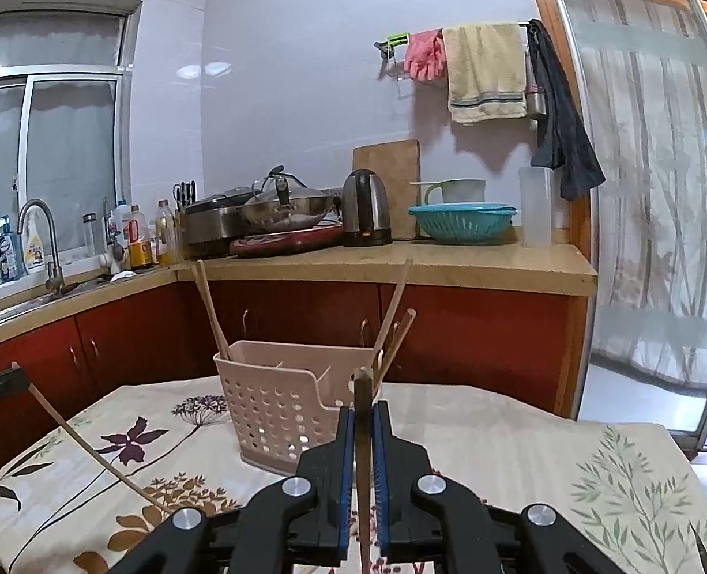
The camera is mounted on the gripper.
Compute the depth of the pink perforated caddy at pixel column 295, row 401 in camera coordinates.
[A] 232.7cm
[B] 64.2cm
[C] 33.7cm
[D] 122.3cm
C

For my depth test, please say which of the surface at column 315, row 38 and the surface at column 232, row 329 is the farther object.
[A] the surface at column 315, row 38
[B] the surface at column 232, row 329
A

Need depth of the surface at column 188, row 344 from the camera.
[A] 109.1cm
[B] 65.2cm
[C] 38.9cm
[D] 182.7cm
A

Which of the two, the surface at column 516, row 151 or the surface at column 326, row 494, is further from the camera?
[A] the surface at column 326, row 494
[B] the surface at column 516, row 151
B

